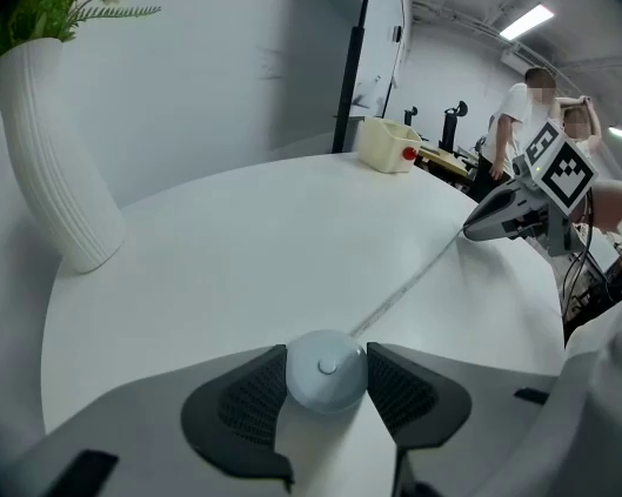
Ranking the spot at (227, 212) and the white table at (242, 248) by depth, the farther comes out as the spot at (227, 212).
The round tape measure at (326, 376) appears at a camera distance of 3 in.
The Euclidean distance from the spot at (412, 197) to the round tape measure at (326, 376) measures 13 in.
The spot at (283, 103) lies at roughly 26 in from the camera.
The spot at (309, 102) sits 31 in from the camera.
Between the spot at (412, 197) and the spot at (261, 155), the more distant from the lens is the spot at (261, 155).
